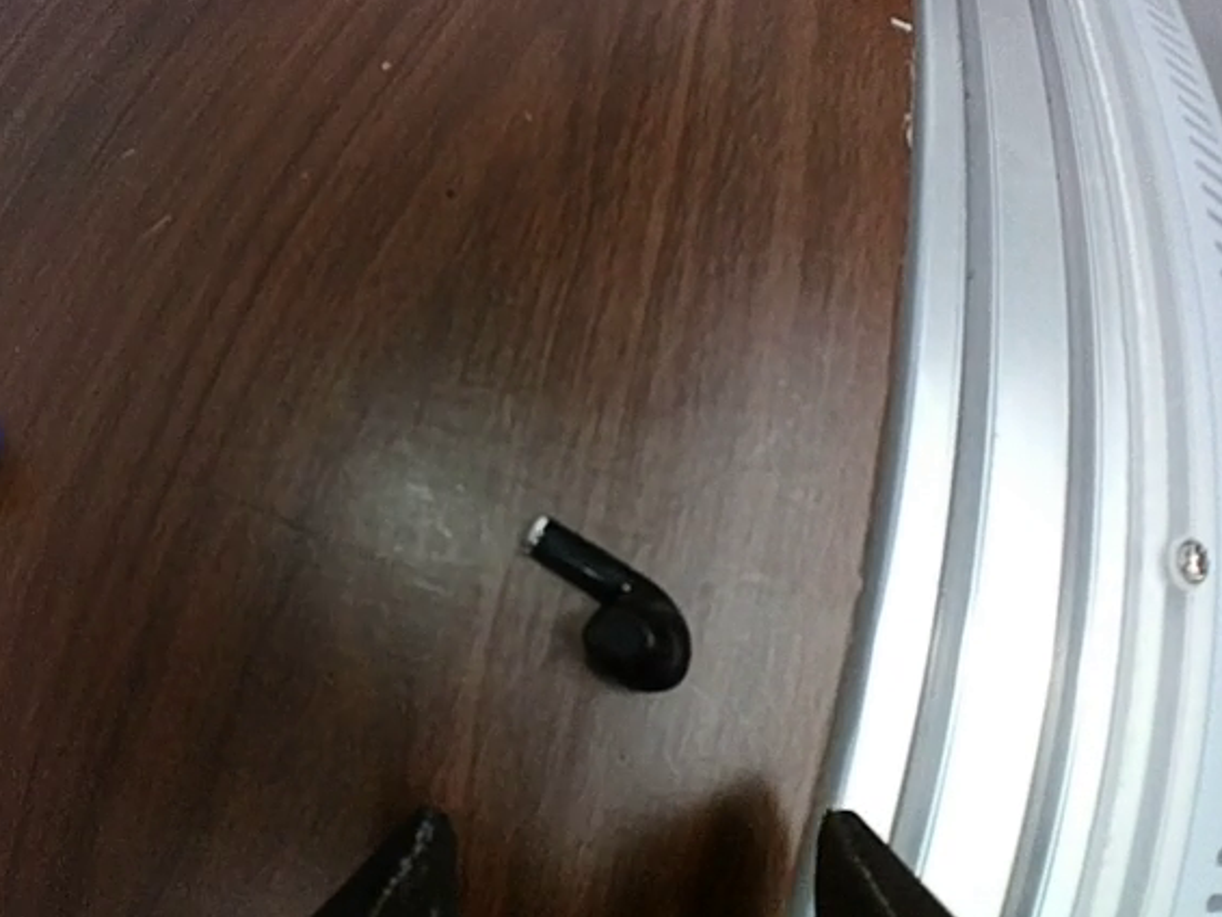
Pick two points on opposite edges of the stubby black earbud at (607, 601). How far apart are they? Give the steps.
Real size ≈ 1.3 cm
Opposite edges: (584, 638), (630, 567)
Apparent size = √((630 - 584)² + (638 - 567)²) = 85 px
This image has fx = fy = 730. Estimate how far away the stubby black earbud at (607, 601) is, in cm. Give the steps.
Depth = focal length · real size / apparent size = 730 · 1.3 / 85 = 11.2 cm
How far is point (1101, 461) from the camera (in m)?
0.132
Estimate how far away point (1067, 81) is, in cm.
17.0
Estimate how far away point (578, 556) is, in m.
0.111
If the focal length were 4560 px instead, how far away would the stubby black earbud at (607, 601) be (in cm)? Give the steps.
Depth = focal length · real size / apparent size = 4560 · 1.3 / 85 = 69.7 cm
